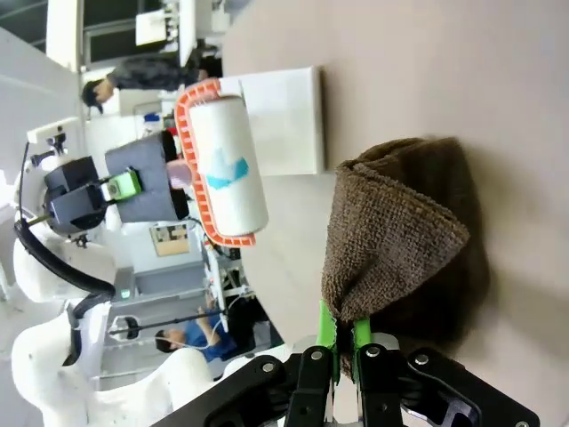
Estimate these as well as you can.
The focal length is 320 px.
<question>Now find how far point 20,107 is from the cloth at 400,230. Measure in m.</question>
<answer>approx. 3.813 m</answer>
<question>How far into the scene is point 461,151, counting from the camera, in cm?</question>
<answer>approx. 15.7 cm</answer>
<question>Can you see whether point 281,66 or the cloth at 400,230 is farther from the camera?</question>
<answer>point 281,66</answer>
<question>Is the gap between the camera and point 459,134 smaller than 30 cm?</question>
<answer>yes</answer>
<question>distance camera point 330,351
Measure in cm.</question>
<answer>approx. 10.5 cm</answer>
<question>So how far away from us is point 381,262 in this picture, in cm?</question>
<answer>approx. 12.2 cm</answer>
